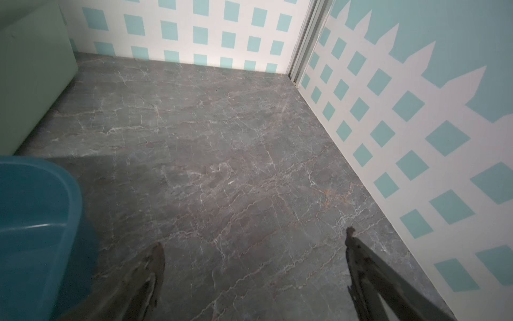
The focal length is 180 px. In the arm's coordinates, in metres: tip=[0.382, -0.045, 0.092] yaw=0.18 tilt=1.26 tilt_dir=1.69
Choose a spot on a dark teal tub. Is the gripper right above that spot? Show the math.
Dark teal tub: at (49, 243)
Spot straight below the gripper: (233, 293)
Gap right in the picture ≈ -0.148 m
Gap up in the picture ≈ 0.021 m
Picture right, in the arm's axes = (cos(yaw), sin(yaw)) = (cos(0.18), sin(0.18)) = (0.984, 0.179)
Picture up, in the arm's axes = (-sin(yaw), cos(yaw)) = (-0.179, 0.984)
Move = gap right × picture right + gap up × picture up = -0.148 × (0.984, 0.179) + 0.021 × (-0.179, 0.984) = (-0.149, -0.006) m
Target = tip + move = (0.382, -0.045) + (-0.149, -0.006) = (0.233, -0.051) m
Length of the move = √((-0.149)² + (-0.006)²) = 0.149 m
Lined up (within 0.02 m)? 0.149 ≥ 0.02, so no
